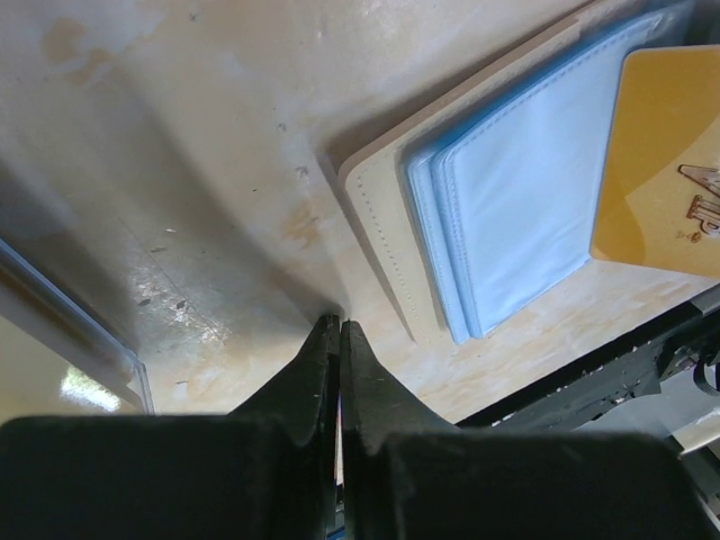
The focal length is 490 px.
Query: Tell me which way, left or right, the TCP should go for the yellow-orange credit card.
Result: right
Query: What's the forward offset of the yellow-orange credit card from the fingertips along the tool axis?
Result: 2cm
